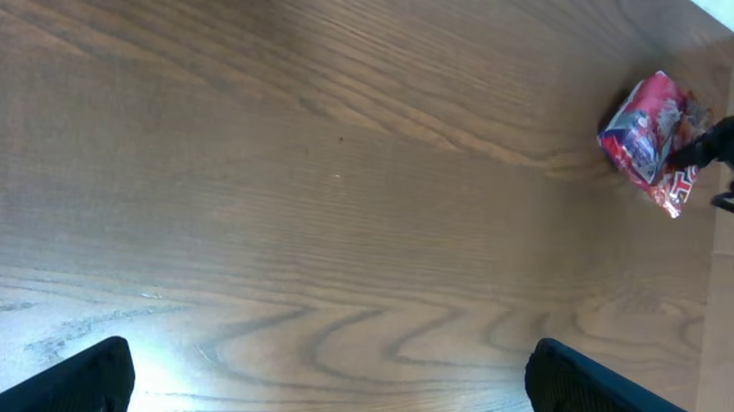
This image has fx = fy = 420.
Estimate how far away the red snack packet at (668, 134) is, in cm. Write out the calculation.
Actual size ≈ 13.2 cm
Edge pixels: (633, 181), (694, 102)
Apparent size = sqrt((694 - 633)^2 + (181 - 102)^2) = 100 px
Distance from the camera = focal length * actual size / apparent size = 420 * 13.2 / 100 = 55.4 cm
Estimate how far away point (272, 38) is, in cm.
36.2
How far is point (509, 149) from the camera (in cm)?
50.3
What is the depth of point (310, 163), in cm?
38.4
